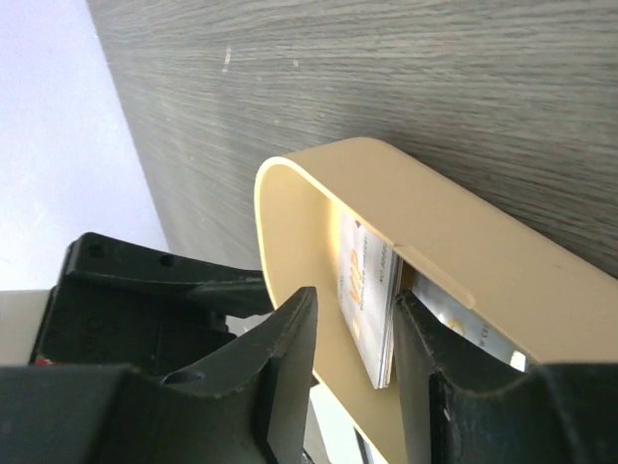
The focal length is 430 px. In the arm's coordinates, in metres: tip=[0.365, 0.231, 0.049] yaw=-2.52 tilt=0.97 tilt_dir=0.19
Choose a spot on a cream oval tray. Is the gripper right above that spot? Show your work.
Cream oval tray: pixel (569, 314)
Spot straight below the gripper: (383, 282)
Offset right in the image ≈ 0.066 m
Offset up in the image ≈ 0.029 m (as if seen from straight overhead; perspective puts the point's pixel below the landing spot)
Image right, in the arm's axes = (cos(yaw), sin(yaw)) = (cos(-2.52), sin(-2.52)) = (-0.813, -0.582)
Image up, in the arm's axes = (-sin(yaw), cos(yaw)) = (0.582, -0.813)
Move = offset right × image right + offset up × image up = 0.066 × (-0.813, -0.582) + 0.029 × (0.582, -0.813) = (-0.037, -0.062) m
New position = tip + move = (0.365, 0.231) + (-0.037, -0.062) = (0.328, 0.169) m
Length of the move = √((-0.037)² + (-0.062)²) = 0.072 m
Lined up (within 0.02 m)? 0.072 ≥ 0.02, so no
